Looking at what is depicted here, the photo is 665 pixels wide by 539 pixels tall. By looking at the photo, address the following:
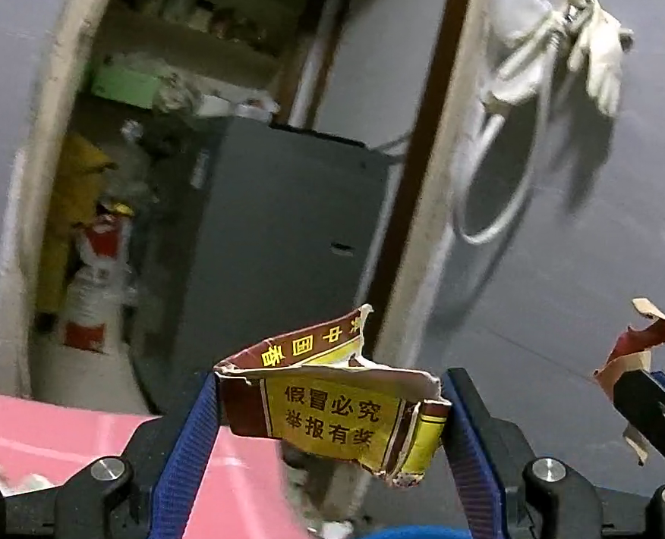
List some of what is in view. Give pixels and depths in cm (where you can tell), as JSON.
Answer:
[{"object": "dark cabinet", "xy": [277, 264], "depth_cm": 115.0}, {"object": "open doorway", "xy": [292, 112]}]

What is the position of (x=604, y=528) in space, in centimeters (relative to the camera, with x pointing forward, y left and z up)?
(6.4, -5.0, -4.7)

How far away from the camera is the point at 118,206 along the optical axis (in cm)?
154.8

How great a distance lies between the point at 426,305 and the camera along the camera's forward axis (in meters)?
0.912

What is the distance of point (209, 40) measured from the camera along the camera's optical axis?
1741mm

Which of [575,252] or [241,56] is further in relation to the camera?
[241,56]

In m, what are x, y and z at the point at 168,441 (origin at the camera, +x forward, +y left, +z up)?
(0.086, 0.033, -0.035)

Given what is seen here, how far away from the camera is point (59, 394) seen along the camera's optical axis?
1.135 m

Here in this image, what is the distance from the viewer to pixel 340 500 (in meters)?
0.985

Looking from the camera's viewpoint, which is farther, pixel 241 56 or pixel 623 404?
pixel 241 56

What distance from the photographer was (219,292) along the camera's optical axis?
1.085m

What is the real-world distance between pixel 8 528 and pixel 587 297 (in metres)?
0.807

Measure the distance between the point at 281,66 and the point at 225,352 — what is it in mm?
1334

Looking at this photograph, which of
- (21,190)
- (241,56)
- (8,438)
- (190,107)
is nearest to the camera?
(8,438)

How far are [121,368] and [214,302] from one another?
23.04 inches

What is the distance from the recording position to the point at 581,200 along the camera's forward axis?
73.6 cm

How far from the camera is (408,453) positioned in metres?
0.105

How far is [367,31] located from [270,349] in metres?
1.700
